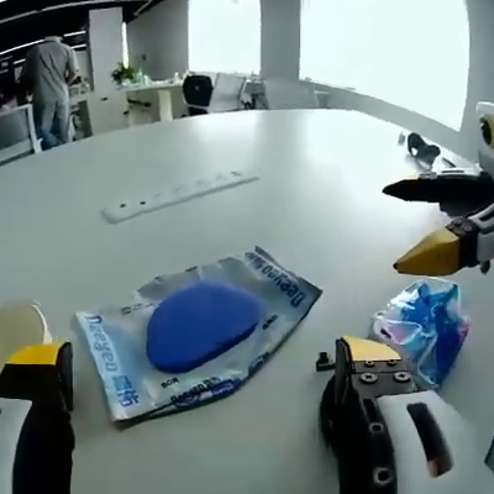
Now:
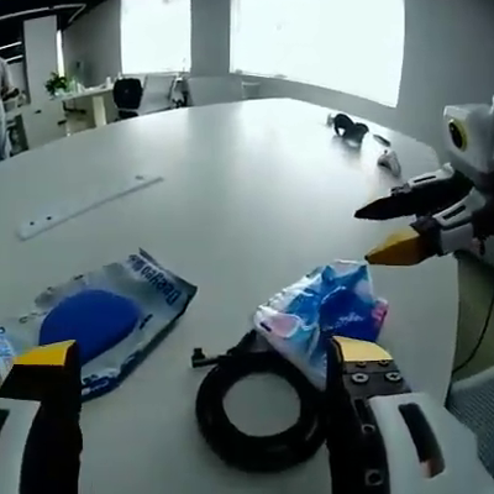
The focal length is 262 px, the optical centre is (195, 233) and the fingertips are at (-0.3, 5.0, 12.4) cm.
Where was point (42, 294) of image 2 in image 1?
[149, 284]
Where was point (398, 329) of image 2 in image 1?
[473, 348]
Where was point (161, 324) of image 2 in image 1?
[287, 326]
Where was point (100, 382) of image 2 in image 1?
[224, 385]
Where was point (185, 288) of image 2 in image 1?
[311, 291]
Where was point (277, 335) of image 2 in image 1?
[395, 342]
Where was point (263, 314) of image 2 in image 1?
[380, 322]
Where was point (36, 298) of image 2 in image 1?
[141, 287]
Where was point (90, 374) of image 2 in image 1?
[211, 376]
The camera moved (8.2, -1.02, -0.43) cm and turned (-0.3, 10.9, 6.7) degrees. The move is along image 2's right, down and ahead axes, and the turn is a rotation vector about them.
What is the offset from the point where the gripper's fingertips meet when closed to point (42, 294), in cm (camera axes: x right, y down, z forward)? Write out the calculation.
Match in image 1: (149, 284)
Lens distortion: too large to triangulate
Depth by eye ≈ 25.1 cm
Right of the camera ≈ -17.1 cm
Down from the camera ≈ 6.8 cm
Offset = (right, down, depth) - fingertips = (-17.1, 6.8, 25.1) - (-0.3, 5.0, 12.4) = (-16.8, 1.8, 12.7) cm
Would the fingertips close on that exact spot? no
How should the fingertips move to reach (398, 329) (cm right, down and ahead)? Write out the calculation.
Match in image 1: (473, 348)
Lens distortion: too large to triangulate
Depth by eye ≈ 21.8 cm
Right of the camera ≈ 23.2 cm
Down from the camera ≈ 10.9 cm
Offset = (right, down, depth) - fingertips = (23.2, 10.9, 21.8) - (-0.3, 5.0, 12.4) = (23.5, 5.9, 9.4) cm
Would the fingertips close on that exact spot? no
